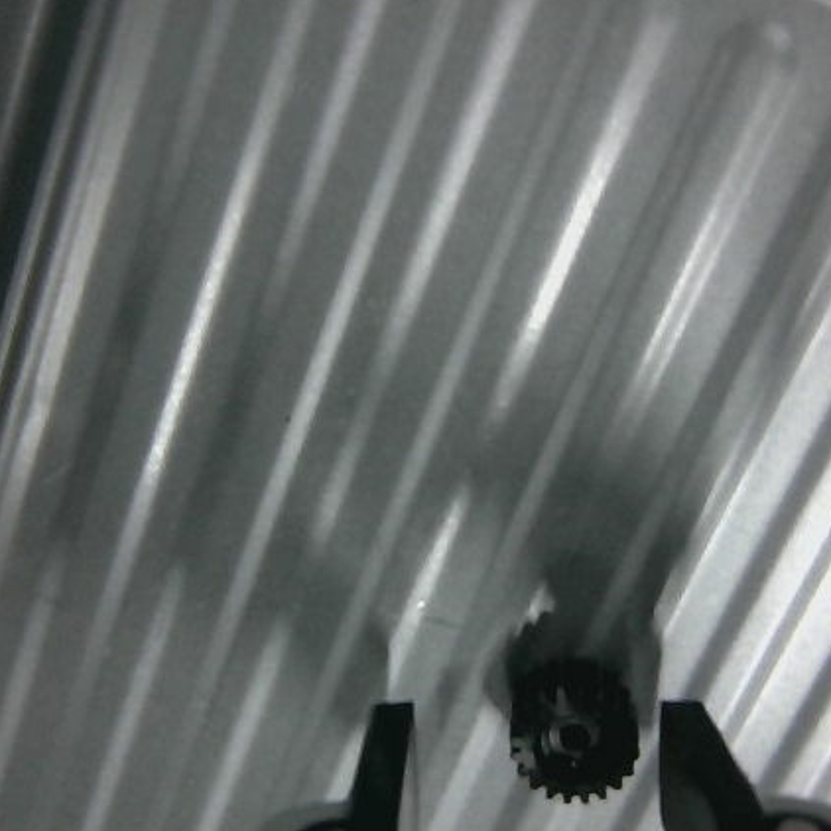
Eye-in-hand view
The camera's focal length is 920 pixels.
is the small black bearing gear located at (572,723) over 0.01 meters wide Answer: yep
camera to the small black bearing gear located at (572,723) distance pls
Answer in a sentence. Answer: The camera is 0.151 meters from the small black bearing gear located at (572,723).
